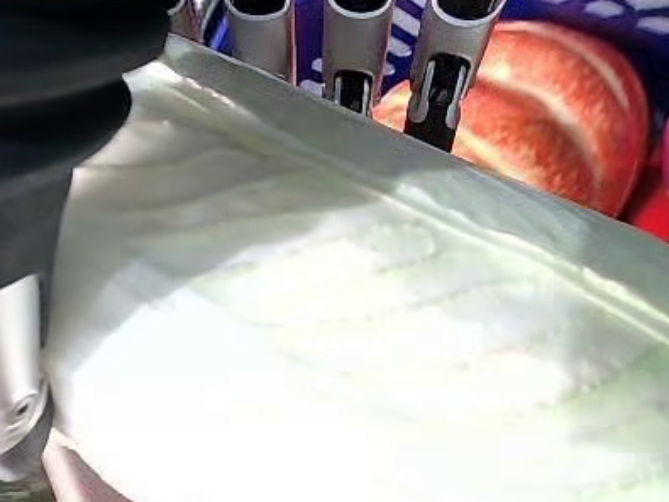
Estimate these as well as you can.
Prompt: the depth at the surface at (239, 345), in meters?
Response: I'd estimate 0.085 m.

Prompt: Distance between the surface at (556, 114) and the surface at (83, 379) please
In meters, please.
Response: Somewhere around 0.267 m.

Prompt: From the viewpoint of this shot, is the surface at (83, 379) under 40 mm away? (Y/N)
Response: N

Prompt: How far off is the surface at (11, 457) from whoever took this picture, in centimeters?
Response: About 8.3 cm from the camera.

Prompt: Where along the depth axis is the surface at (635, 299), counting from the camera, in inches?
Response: 3.6 in or so.

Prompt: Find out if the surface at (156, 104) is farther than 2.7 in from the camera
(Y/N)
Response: Y

